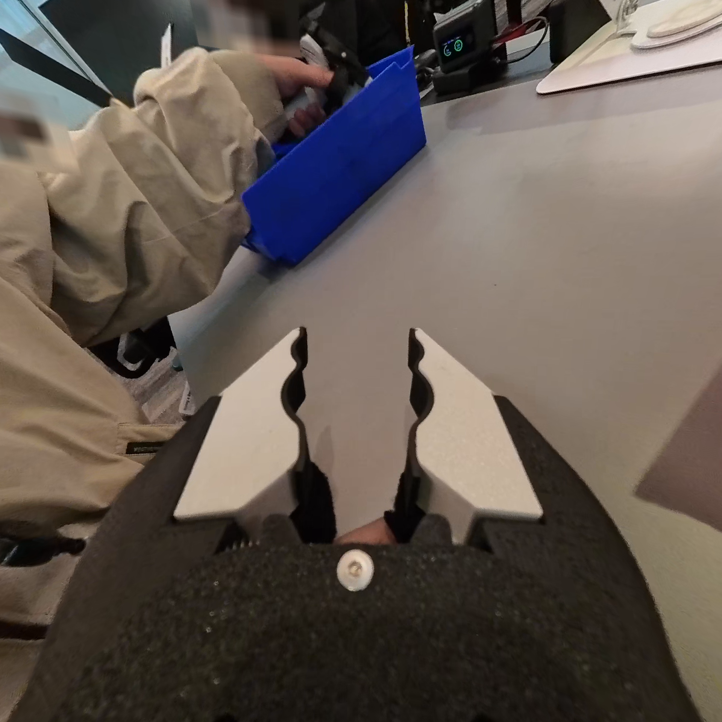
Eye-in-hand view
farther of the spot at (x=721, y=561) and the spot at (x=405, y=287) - The spot at (x=405, y=287)
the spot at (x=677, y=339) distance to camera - 14.9 cm
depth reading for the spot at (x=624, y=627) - 4.6 cm
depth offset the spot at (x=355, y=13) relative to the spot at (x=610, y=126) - 73.2 cm
